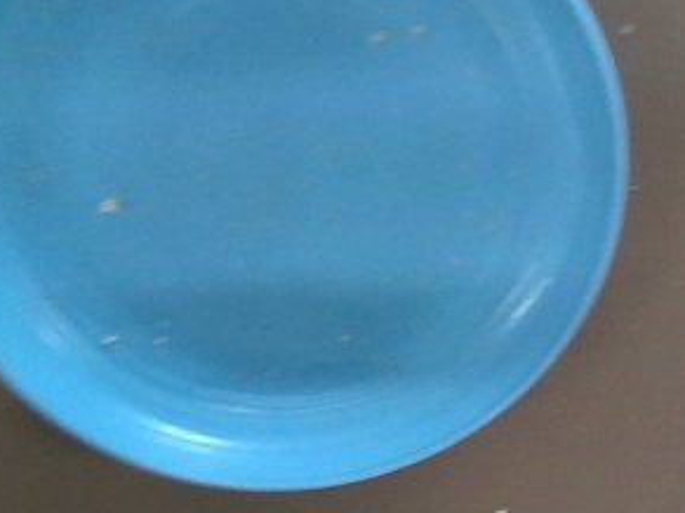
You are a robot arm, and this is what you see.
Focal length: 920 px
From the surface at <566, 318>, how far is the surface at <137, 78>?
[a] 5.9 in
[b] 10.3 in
a
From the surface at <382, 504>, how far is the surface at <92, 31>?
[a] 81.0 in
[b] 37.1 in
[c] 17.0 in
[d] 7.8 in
d
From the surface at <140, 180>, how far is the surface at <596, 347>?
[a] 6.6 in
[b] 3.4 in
a
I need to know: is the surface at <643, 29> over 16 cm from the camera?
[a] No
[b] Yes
b
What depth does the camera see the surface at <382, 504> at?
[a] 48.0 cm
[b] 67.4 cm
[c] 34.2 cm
c
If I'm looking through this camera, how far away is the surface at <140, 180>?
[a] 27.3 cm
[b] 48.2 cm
a
